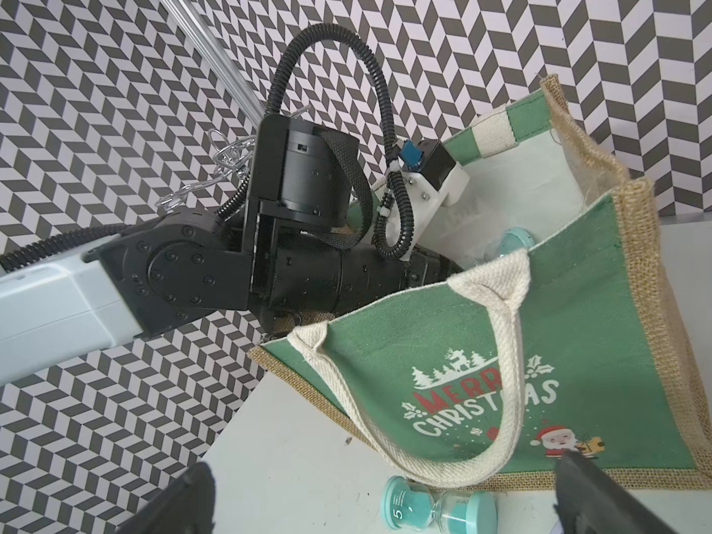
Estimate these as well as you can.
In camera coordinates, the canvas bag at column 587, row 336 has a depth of 18.4 cm.
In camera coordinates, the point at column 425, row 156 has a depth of 27.6 cm.
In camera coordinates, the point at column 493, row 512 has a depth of 27.6 cm.
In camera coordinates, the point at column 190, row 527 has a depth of 8.3 cm.
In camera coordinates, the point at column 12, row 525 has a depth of 51.1 cm.
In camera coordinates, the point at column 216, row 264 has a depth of 21.6 cm.
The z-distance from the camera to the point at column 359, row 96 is 56.2 cm.
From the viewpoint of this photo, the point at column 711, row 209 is 37.8 cm away.
